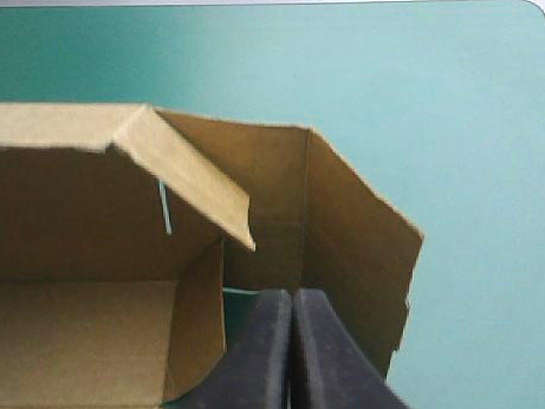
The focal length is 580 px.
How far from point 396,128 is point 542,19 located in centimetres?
25.8

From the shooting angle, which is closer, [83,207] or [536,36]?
[83,207]

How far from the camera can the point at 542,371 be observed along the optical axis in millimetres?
438

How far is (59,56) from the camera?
686 millimetres

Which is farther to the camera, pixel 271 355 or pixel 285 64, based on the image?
pixel 285 64

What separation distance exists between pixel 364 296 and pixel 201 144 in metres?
0.145

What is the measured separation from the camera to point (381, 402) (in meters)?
0.080

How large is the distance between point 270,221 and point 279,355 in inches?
13.13

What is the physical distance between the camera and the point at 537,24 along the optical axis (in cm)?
68.2

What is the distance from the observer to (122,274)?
47.0cm

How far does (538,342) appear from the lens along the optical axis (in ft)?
1.481

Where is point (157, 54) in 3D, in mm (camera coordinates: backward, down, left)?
(-679, -175, 134)

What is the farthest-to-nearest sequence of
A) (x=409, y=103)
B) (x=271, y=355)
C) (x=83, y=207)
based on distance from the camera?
(x=409, y=103)
(x=83, y=207)
(x=271, y=355)

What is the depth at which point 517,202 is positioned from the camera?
1.734 feet

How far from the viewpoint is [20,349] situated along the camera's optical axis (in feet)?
1.465

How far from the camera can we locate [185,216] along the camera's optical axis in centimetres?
41.4

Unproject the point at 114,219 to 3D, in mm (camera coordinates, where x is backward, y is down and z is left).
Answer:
(-413, 10, 111)

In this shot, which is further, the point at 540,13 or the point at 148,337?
the point at 540,13

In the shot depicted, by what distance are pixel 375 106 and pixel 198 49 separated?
224 millimetres

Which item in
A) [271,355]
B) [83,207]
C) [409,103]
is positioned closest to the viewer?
[271,355]

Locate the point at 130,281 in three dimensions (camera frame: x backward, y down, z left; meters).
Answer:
(-0.477, 0.062, 0.114)

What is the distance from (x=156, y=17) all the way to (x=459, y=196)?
43.2 cm

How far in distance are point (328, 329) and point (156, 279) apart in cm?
39.2
